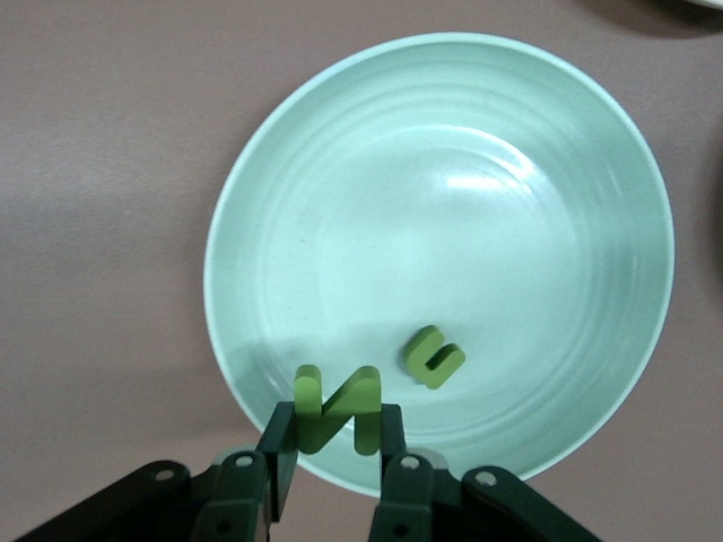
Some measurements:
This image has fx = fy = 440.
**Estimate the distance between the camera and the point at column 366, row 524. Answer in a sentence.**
The camera is separated from the point at column 366, row 524 by 23.4 centimetres.

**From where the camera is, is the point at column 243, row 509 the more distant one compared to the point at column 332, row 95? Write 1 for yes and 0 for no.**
0

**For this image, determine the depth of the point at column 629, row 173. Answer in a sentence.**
Looking through the camera, the point at column 629, row 173 is about 18.4 centimetres away.

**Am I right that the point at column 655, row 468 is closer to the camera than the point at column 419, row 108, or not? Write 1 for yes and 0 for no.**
0

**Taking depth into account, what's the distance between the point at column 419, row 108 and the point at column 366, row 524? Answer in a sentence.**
The Euclidean distance from the point at column 419, row 108 to the point at column 366, row 524 measures 21.1 centimetres.

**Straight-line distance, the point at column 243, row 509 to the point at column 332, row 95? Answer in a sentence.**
The 3D distance between the point at column 243, row 509 and the point at column 332, row 95 comes to 14.1 centimetres.

